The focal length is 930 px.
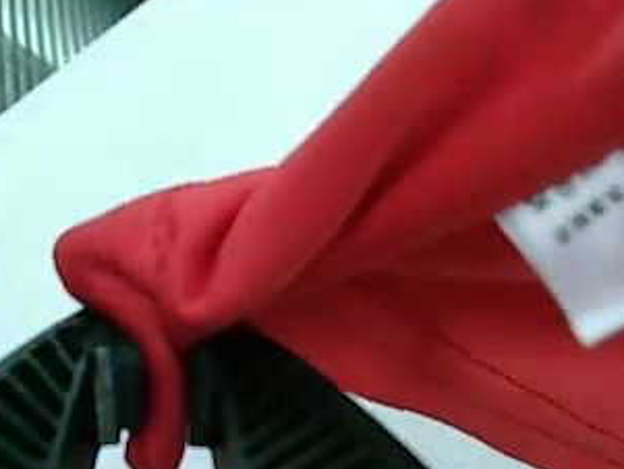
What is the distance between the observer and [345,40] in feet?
1.61

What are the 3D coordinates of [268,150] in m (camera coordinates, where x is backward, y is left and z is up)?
(-0.488, 0.023, 0.044)

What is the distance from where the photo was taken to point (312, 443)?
0.339ft

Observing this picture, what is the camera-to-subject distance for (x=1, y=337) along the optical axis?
550 mm

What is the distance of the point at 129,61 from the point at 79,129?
54mm

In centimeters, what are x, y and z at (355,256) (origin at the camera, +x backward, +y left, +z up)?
(-12.7, -0.6, -0.3)

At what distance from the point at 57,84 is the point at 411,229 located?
21.25 inches

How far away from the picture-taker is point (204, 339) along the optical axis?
0.12 metres

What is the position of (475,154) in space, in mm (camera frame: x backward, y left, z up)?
(-122, -21, 10)

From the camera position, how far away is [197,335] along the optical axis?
0.12 meters

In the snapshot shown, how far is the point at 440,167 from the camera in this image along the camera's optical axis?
123mm

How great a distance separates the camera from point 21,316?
0.55 meters

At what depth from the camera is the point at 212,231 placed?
12.4 cm

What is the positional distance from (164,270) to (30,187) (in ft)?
1.63

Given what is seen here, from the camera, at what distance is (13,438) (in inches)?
3.96
